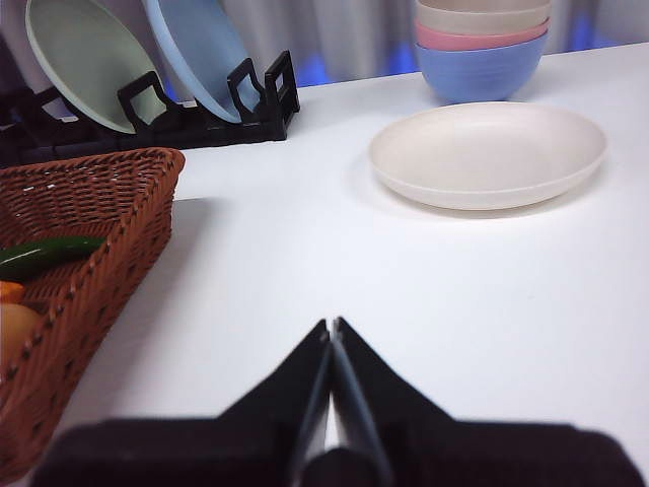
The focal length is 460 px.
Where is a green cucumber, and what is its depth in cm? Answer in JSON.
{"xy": [45, 256], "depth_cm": 35.1}
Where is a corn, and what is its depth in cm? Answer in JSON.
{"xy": [8, 292], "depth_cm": 29.4}
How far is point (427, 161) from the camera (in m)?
0.451
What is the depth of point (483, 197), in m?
0.341
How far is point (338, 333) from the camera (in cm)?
11.9
